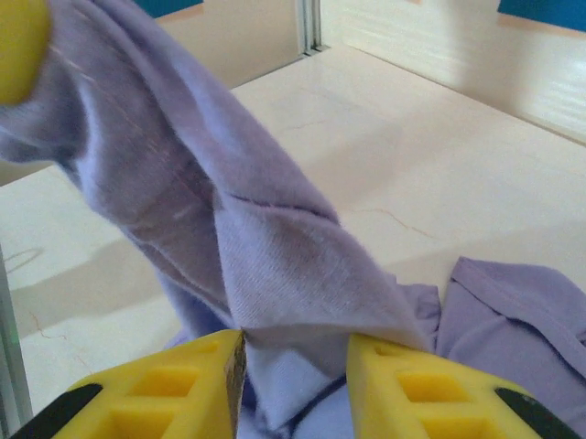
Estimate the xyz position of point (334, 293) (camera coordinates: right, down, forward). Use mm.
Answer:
(10, 17, 83)

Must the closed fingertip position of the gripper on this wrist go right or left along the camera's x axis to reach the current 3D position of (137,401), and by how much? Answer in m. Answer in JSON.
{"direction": "left", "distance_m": 0.027}

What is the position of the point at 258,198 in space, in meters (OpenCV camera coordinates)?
(-0.007, -0.005, 0.080)

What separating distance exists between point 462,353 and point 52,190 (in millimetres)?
561

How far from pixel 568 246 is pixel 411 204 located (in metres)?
0.17

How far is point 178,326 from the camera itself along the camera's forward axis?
36.1 centimetres

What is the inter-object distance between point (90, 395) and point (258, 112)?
593 millimetres

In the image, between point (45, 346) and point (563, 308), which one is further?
point (45, 346)

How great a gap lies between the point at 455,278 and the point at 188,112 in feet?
1.13

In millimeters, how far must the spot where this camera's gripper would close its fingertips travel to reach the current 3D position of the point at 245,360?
16

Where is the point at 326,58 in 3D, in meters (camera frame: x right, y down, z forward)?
(0.072, -0.327, 0.729)

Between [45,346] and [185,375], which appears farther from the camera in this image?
[45,346]

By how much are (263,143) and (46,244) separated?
1.584 ft

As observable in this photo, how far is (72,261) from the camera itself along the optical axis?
429 millimetres

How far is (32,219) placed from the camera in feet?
1.59

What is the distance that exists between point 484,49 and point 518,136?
146 millimetres

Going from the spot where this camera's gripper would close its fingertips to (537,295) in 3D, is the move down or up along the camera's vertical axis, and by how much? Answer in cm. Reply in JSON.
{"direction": "down", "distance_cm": 3.7}

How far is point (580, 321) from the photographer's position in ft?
0.99

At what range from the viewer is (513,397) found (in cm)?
6.1

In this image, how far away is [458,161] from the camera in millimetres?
489

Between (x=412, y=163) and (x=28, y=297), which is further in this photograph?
(x=412, y=163)

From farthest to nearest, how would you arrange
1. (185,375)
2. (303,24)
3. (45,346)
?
(303,24)
(45,346)
(185,375)

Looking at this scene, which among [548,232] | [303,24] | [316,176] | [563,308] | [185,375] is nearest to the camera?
[185,375]

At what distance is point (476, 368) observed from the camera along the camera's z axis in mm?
279

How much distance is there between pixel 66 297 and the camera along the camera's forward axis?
395 millimetres

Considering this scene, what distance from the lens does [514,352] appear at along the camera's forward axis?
11.32 inches

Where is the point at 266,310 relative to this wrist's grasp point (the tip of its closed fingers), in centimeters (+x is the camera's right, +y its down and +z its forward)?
(-0.7, -1.1, -0.6)
